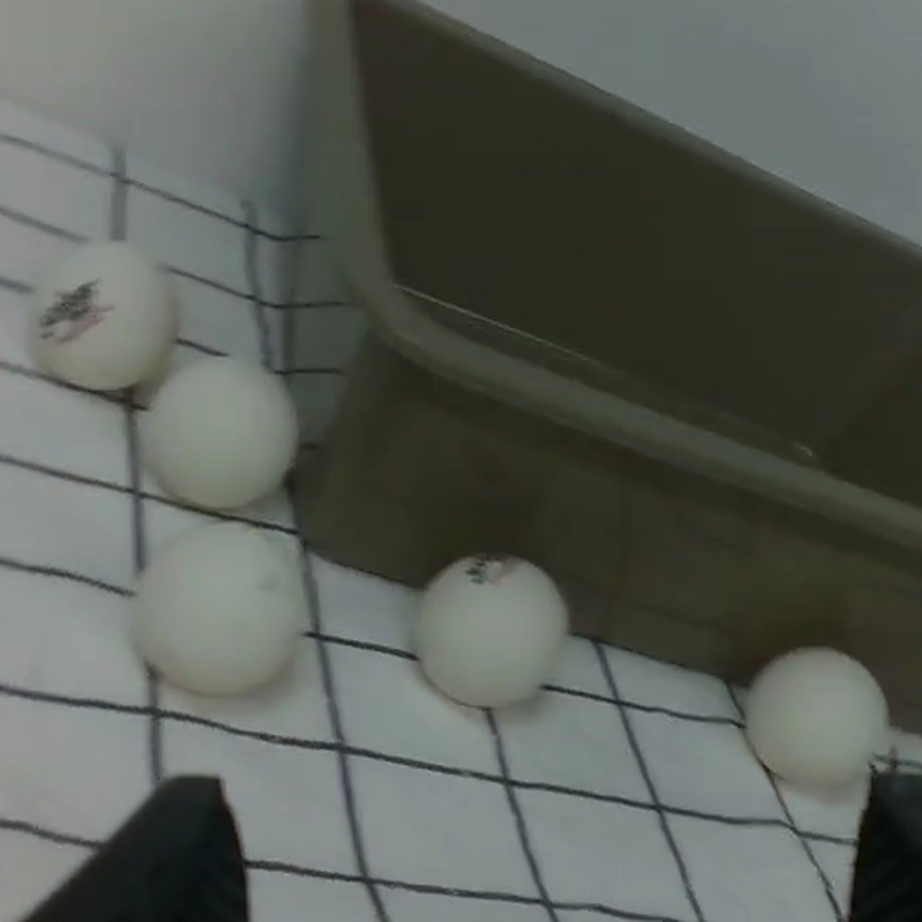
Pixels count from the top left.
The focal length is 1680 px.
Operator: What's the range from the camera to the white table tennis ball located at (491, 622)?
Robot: about 43.2 centimetres
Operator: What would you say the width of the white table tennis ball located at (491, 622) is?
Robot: about 3.8 centimetres
